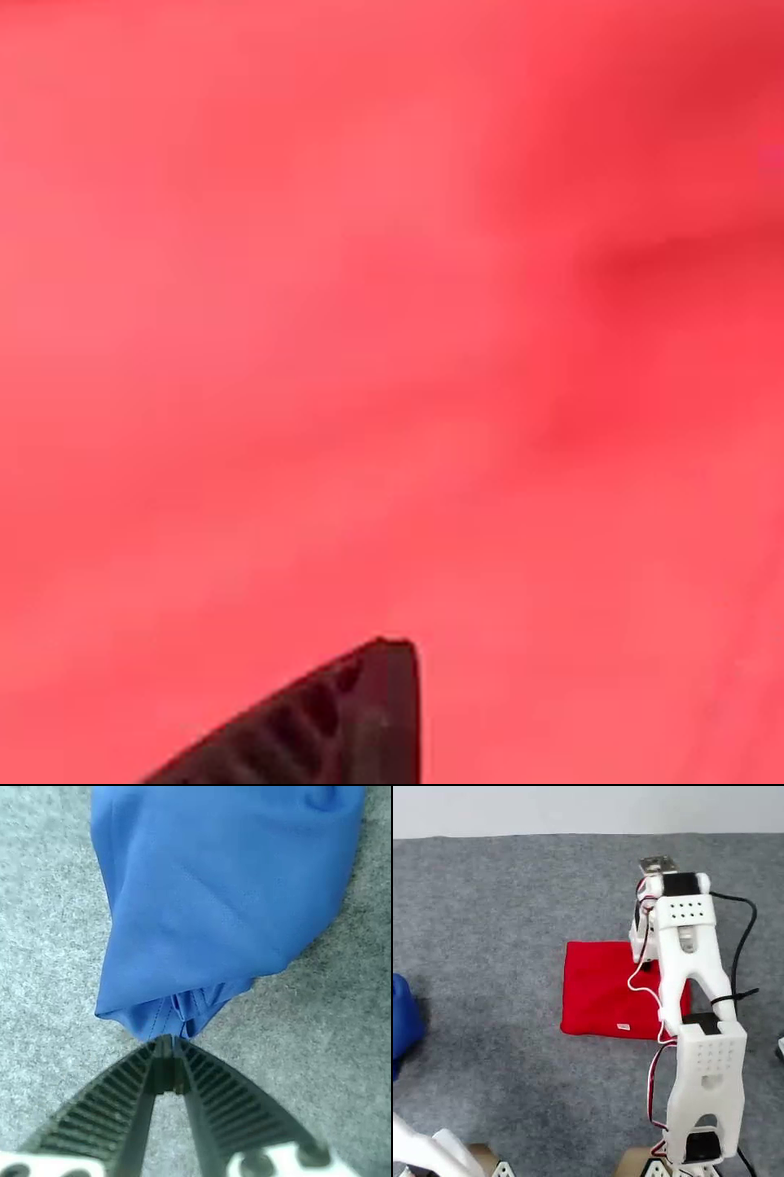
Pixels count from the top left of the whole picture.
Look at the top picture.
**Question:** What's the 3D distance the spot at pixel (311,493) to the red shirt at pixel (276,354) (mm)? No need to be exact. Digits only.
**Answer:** 20

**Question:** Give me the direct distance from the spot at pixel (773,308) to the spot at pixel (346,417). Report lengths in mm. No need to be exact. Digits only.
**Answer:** 54

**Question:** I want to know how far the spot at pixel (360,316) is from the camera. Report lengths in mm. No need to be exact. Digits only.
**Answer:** 159

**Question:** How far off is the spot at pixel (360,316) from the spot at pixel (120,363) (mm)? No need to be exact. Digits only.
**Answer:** 30

